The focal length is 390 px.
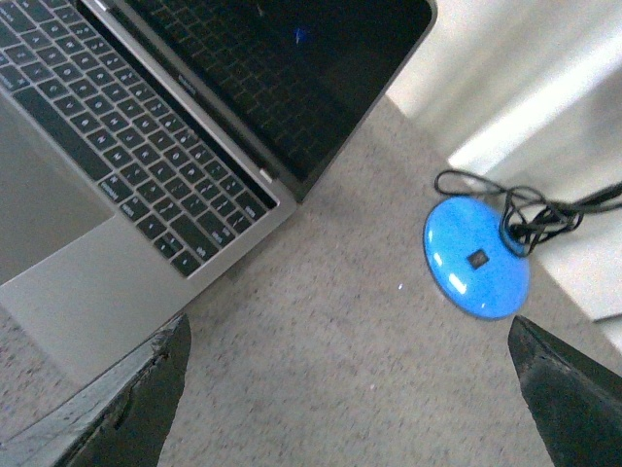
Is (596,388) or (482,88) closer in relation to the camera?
(596,388)

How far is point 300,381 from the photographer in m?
0.30

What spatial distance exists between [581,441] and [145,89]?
37.0 centimetres

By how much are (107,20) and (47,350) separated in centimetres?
29.2

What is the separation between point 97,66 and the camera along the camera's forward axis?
12.92 inches

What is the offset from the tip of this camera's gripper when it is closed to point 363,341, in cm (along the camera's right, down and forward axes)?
(3.7, 6.7, 23.3)

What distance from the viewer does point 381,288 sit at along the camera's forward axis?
0.36 meters

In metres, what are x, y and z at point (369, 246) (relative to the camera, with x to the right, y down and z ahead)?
(0.057, 0.008, 0.376)

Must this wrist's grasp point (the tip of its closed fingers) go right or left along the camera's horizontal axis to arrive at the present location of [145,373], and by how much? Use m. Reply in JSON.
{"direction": "left", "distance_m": 0.040}

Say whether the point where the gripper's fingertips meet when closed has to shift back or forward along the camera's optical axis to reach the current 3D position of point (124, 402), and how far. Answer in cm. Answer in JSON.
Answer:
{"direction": "back", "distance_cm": 3.2}

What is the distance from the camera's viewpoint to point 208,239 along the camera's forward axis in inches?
11.96

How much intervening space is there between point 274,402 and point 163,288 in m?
0.12

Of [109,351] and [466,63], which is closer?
[109,351]

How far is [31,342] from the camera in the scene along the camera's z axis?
0.24m

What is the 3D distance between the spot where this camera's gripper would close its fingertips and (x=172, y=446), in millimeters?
209

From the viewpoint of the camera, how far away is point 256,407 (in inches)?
10.93

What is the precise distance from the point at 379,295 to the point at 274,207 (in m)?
0.13

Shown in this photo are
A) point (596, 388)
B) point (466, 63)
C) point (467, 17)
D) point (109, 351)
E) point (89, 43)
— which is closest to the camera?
point (596, 388)

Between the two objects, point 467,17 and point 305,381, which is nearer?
point 305,381

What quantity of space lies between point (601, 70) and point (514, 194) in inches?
5.47

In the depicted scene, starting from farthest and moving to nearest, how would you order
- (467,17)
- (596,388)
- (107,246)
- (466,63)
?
(466,63) > (467,17) > (107,246) > (596,388)

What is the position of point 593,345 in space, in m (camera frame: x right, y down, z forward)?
(0.330, 0.126, 0.448)

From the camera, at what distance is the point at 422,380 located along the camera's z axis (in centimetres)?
34.1

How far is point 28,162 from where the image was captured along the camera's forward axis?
27.5cm

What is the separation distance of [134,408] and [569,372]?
3.39 inches

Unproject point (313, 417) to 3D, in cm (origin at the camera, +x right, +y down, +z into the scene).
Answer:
(0.1, 13.6, 29.1)

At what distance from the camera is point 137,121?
32.1 cm
